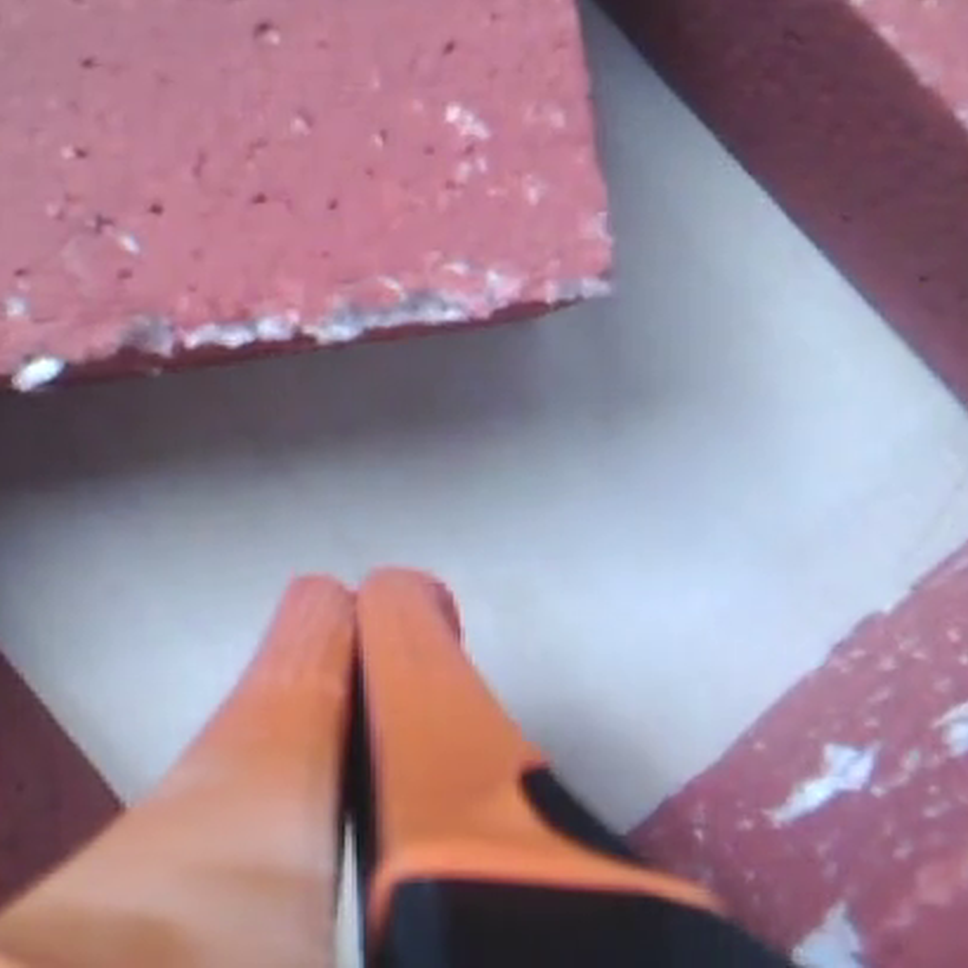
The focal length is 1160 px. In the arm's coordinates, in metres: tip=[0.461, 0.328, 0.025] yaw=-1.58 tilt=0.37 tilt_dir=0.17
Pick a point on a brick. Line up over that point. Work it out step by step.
Brick: at (886, 17)
Going straight down, the gripper lands at: (362, 661)
Gap right in the picture ≈ 0.050 m
Gap up in the picture ≈ 0.064 m
Picture right, in the arm's axes = (cos(yaw), sin(yaw)) = (cos(-1.58), sin(-1.58)) = (-0.009, -1.000)
Picture up, in the arm's axes = (-sin(yaw), cos(yaw)) = (1.000, -0.009)
Move = gap right × picture right + gap up × picture up = 0.050 × (-0.009, -1.000) + 0.064 × (1.000, -0.009) = (0.064, -0.051) m
New position = tip + move = (0.461, 0.328) + (0.064, -0.051) = (0.525, 0.277) m
Length of the move = √(0.064² + (-0.051)²) = 0.082 m
Lined up already (within 0.02 m)? 0.082 ≥ 0.02, so no
